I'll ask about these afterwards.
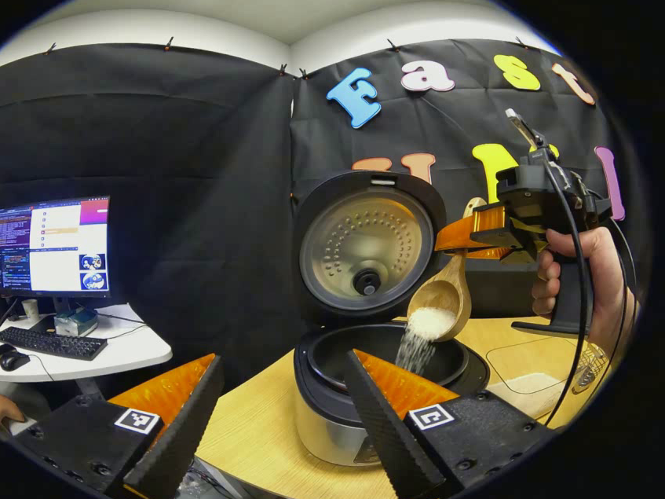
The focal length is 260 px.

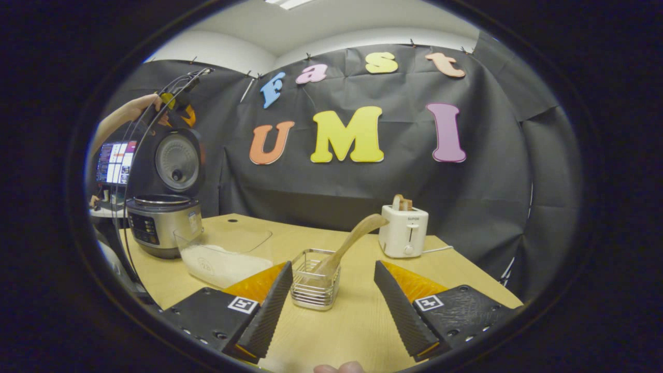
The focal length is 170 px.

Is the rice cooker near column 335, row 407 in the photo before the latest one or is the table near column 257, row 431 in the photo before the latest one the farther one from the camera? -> the table
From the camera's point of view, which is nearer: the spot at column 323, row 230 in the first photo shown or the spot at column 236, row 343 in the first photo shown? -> the spot at column 323, row 230 in the first photo shown
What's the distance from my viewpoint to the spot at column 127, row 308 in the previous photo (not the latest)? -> approximately 64.8 cm
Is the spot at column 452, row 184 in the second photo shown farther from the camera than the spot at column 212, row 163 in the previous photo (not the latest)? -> no
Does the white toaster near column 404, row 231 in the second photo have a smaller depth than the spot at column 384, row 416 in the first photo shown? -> no
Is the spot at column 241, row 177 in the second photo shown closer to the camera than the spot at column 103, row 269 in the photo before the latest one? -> no
